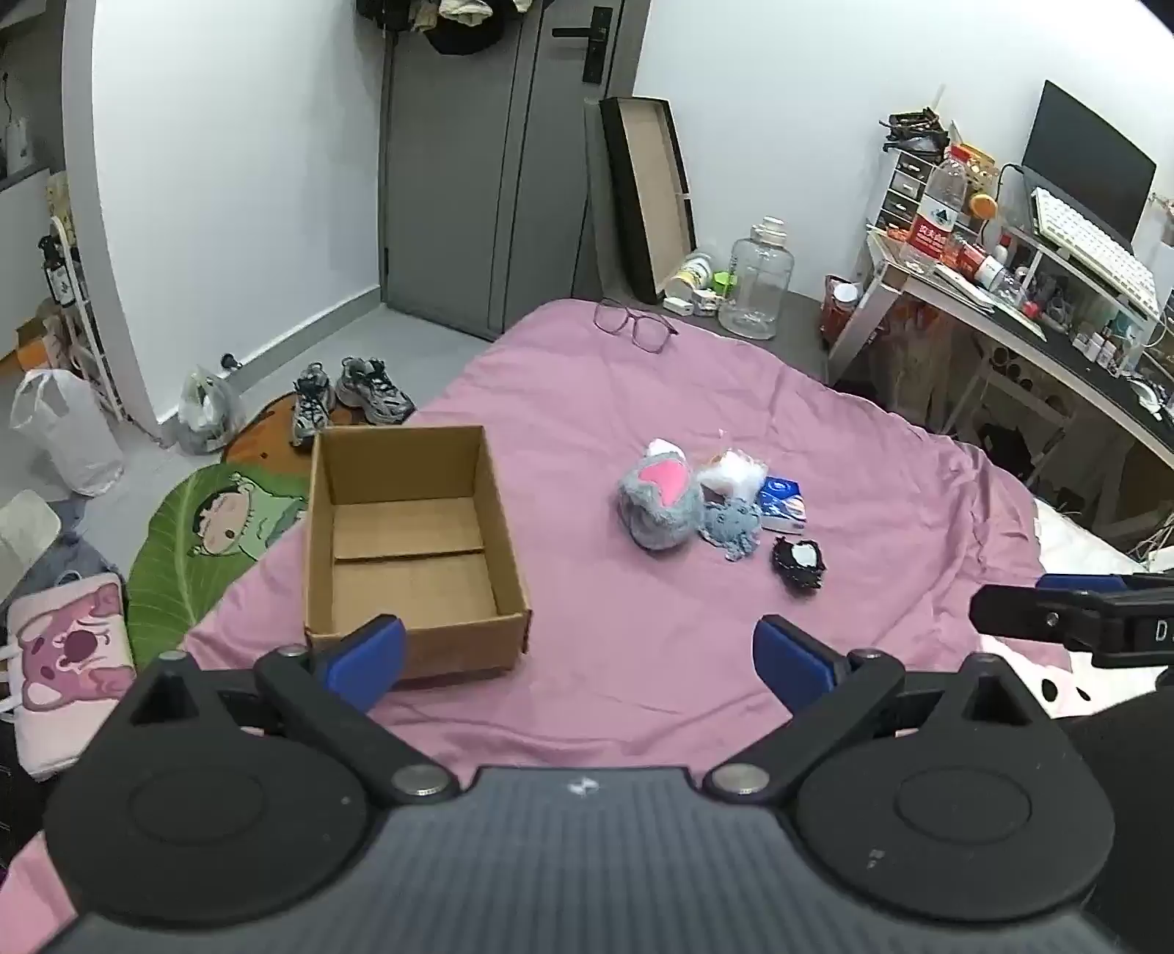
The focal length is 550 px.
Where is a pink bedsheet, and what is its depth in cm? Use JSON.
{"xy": [661, 661], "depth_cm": 44.4}
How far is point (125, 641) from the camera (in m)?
0.707
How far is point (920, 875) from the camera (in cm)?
3.8
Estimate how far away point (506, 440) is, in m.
0.622
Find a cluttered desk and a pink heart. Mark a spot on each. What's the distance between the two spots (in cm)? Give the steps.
Cluttered desk: pixel (1028, 294), depth ≈ 73.1 cm
Pink heart: pixel (659, 507), depth ≈ 49.3 cm
Difference across the image ≈ 87.0 cm
Depth difference = 73.1 - 49.3 = 23.8 cm
Distance = √(difference across the image² + depth difference²) = √(87.0² + 23.8²) = 90.2 cm
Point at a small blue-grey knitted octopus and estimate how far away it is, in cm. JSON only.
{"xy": [734, 525], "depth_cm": 53.8}
